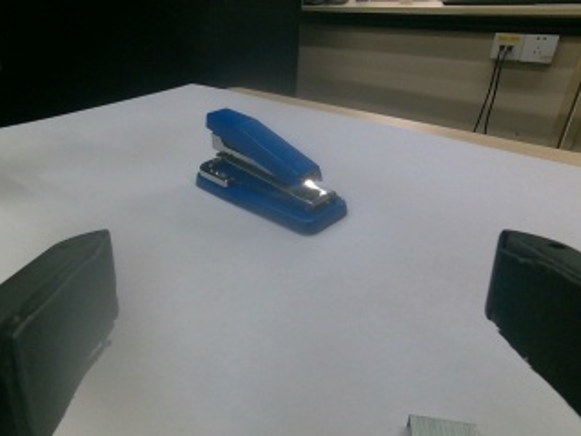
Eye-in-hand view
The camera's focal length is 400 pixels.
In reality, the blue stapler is 5.7 centimeters wide.
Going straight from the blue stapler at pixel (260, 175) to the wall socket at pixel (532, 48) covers 131.6 centimeters.
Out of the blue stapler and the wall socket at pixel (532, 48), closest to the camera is the blue stapler.
